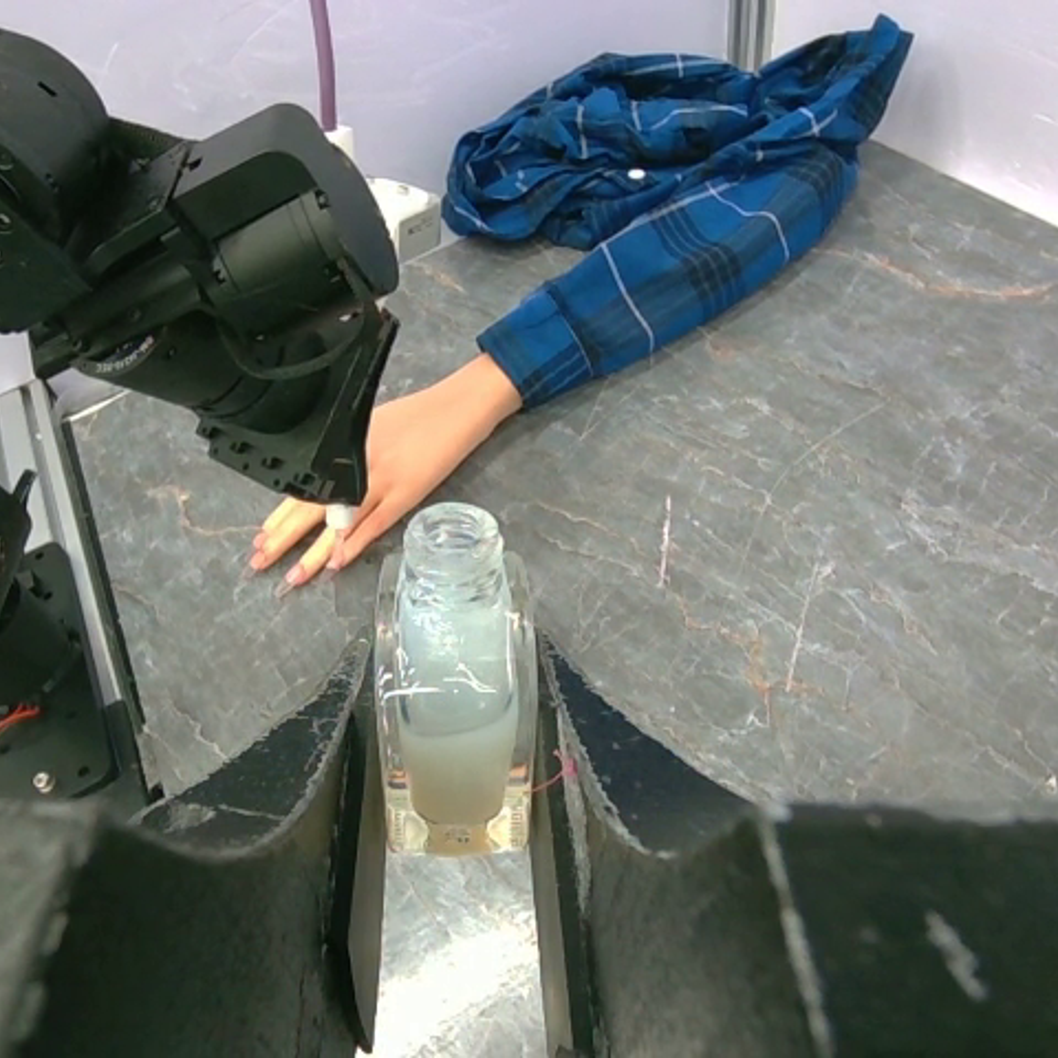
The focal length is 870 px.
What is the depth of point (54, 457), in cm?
65.2
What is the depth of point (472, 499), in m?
0.55
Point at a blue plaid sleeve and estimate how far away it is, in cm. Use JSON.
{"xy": [748, 177], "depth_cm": 63.1}
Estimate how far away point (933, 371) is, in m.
0.55
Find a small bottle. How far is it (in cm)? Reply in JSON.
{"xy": [455, 651], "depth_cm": 10.9}
